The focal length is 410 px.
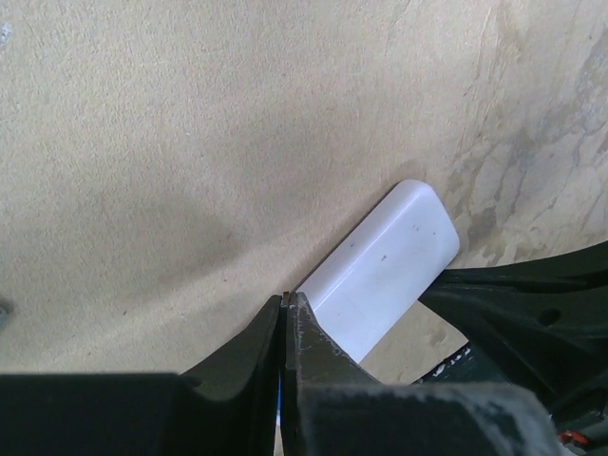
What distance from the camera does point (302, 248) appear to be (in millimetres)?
185

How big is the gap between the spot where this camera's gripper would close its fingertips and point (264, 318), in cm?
3.5

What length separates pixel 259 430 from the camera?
2.97 inches

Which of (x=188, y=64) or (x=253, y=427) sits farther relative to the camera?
(x=188, y=64)

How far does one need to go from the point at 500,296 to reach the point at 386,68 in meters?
0.11

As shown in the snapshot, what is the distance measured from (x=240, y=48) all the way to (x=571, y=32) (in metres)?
0.20

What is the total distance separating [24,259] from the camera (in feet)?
0.44

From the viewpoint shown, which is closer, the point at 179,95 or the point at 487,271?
the point at 179,95

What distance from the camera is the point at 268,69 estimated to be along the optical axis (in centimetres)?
15.1

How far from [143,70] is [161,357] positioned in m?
0.11

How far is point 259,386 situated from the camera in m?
0.07

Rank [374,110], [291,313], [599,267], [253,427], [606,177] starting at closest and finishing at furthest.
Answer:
[253,427] → [291,313] → [599,267] → [374,110] → [606,177]

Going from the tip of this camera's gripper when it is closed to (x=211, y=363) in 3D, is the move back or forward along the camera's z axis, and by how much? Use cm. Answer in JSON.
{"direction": "back", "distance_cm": 6.3}

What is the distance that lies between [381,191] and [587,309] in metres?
0.10

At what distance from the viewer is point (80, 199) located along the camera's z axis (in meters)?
0.14

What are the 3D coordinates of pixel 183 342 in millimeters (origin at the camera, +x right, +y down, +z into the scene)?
(-51, 48, 172)

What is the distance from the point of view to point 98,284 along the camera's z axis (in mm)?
147

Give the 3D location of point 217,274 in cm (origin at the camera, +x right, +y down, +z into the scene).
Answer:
(-3.6, 1.9, 16.9)

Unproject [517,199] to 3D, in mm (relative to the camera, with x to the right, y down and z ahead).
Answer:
(133, -18, 251)

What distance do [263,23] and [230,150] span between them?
0.153 feet

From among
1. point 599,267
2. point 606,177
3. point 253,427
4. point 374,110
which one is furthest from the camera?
point 606,177

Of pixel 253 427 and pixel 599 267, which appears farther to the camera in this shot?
pixel 599 267

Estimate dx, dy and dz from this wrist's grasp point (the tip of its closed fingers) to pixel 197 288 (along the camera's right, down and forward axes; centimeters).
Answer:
(-3.8, -0.1, 1.9)

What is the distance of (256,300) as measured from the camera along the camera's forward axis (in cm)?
18.3

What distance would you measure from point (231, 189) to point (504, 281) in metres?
0.13

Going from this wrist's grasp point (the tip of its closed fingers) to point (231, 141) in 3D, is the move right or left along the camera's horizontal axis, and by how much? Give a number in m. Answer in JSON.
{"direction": "left", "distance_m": 0.021}

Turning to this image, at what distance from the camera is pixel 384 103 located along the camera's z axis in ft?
0.59
